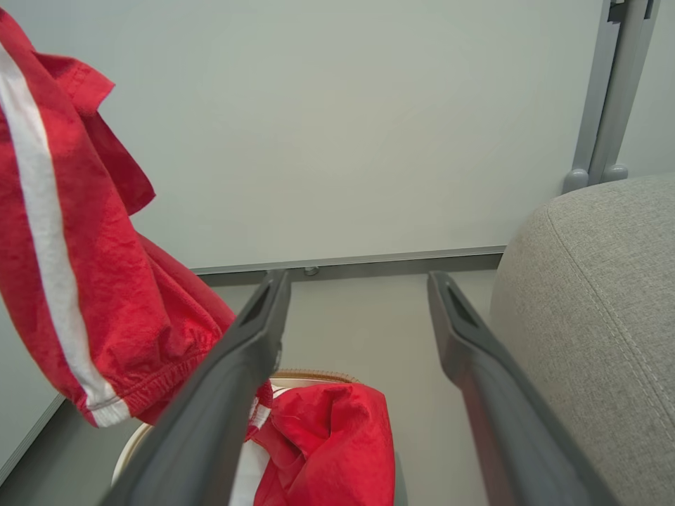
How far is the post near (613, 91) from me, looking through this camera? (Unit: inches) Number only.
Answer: 20.1
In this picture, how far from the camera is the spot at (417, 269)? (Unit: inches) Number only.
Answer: 31.6
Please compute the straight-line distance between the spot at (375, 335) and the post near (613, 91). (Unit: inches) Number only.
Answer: 22.5
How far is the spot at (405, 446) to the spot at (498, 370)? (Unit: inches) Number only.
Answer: 19.7
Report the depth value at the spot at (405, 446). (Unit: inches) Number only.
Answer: 19.5
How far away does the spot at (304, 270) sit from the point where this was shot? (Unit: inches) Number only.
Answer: 34.4
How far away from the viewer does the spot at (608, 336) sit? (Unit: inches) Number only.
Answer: 9.2
